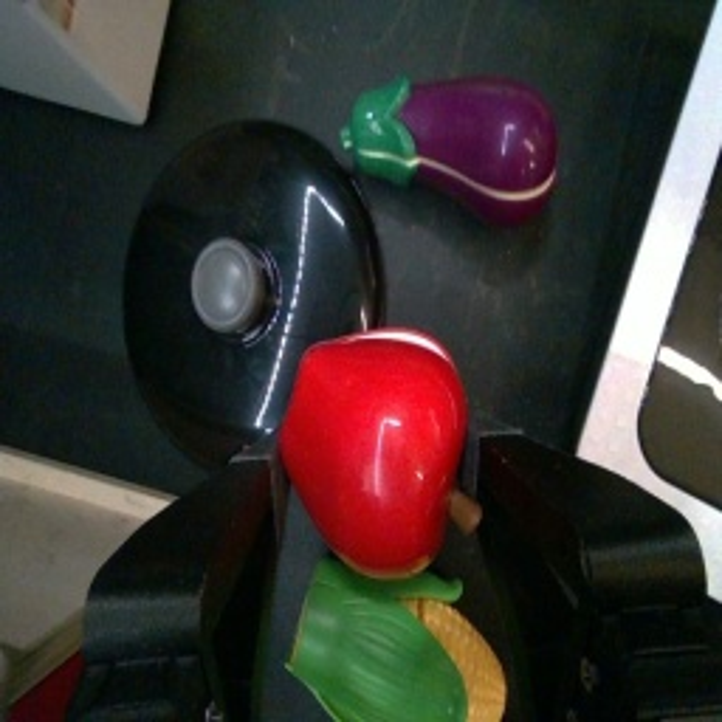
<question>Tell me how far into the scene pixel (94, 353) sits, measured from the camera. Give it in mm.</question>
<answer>191 millimetres.</answer>
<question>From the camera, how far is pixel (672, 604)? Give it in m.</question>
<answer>0.072 metres.</answer>
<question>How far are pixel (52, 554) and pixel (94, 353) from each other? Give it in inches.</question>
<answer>2.7 inches.</answer>
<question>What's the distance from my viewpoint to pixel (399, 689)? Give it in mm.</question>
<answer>135 millimetres.</answer>
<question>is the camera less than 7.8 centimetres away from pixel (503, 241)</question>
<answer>Nope.</answer>
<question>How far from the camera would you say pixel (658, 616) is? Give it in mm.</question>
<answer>72 millimetres.</answer>
